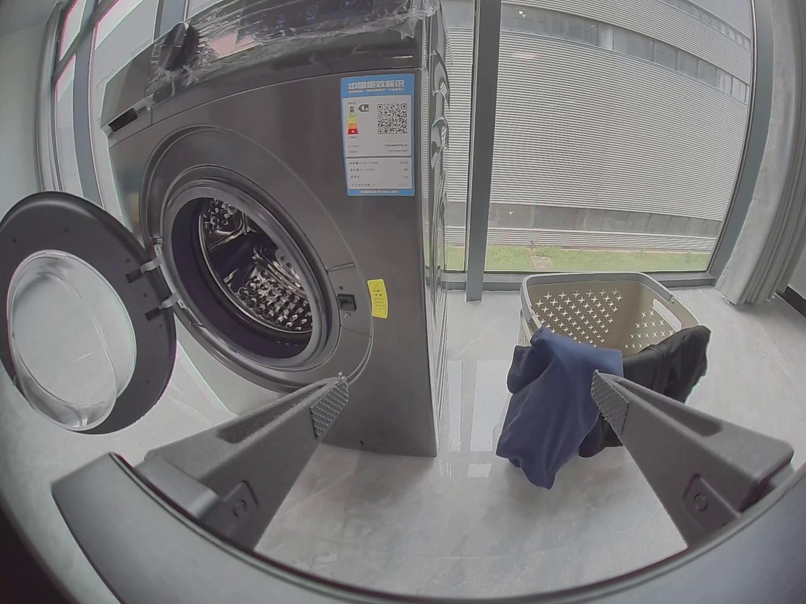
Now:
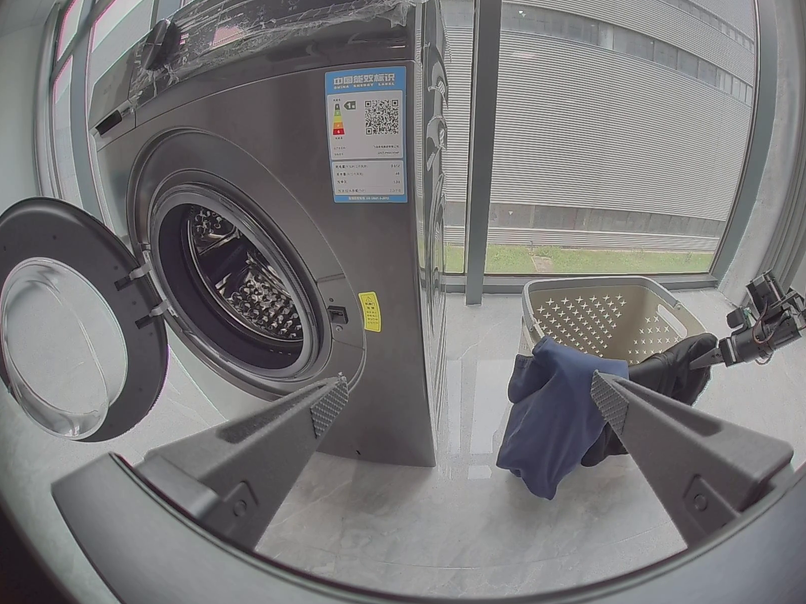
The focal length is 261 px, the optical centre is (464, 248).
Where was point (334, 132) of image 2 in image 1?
[348, 132]
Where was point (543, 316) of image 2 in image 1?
[541, 309]
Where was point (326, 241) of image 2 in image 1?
[338, 232]
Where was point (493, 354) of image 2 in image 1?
[493, 351]
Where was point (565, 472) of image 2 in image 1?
[562, 461]
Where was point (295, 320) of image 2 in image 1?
[300, 314]
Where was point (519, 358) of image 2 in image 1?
[517, 349]
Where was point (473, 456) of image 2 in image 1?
[472, 453]
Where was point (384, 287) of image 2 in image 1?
[392, 275]
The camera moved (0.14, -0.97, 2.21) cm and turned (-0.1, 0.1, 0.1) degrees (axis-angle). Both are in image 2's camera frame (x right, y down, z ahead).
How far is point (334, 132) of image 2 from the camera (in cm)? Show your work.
In image 1: (348, 132)
Lens distortion: too large to triangulate
Estimated depth ≈ 18.8 cm
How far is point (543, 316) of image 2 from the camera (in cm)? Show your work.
In image 1: (541, 309)
Lens distortion: small
Without the rotation = (541, 309) rotated by (0.1, -0.1, -0.1) degrees = (541, 308)
Shift in y = 308 − 316 = -8 px, too small to triangulate
Estimated depth ≈ 61.4 cm
